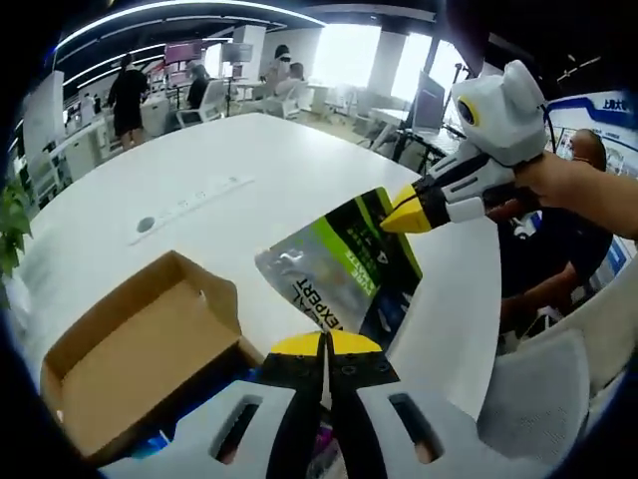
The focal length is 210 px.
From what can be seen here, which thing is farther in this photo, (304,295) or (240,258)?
(240,258)

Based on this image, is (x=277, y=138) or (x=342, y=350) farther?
(x=277, y=138)

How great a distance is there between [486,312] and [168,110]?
3138 mm

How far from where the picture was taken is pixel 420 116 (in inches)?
24.39

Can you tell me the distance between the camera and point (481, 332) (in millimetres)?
244

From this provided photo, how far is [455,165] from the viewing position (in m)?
0.164

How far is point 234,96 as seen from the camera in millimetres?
3251

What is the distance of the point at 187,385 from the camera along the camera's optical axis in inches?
3.56

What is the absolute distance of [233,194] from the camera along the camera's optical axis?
380 mm

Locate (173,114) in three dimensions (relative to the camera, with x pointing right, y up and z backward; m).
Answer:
(-1.862, 1.505, -1.722)

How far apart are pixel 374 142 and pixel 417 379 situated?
2.334m

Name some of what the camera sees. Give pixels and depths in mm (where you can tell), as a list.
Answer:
- grey chair (538, 399)
- brown cardboard shoe box (140, 349)
- power strip (189, 205): 335 mm
- white round table (299, 160): 533 mm

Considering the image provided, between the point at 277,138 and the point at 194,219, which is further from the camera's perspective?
the point at 277,138

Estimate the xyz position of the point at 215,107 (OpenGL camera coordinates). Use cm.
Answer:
(-135.5, 159.4, -194.8)

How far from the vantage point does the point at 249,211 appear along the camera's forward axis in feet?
1.152

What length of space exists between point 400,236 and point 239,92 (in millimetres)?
4708

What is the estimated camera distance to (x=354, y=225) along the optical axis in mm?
184

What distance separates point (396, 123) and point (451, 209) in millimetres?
2060
